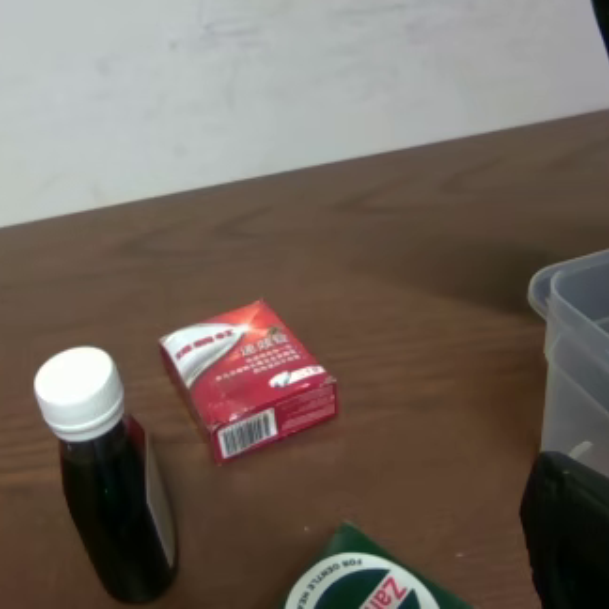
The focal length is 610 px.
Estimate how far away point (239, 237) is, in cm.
51.9
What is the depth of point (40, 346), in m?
0.429
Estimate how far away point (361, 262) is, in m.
0.459
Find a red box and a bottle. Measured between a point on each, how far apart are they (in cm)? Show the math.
Red box: pixel (258, 390), depth ≈ 31.3 cm
Bottle: pixel (115, 497), depth ≈ 23.1 cm
Gap across the image ≈ 6.4 cm
Depth gap = 31.3 − 23.1 = 8.2 cm
Total distance = √(gap across the image² + depth gap²) = √(6.4² + 8.2²) = 10.4 cm
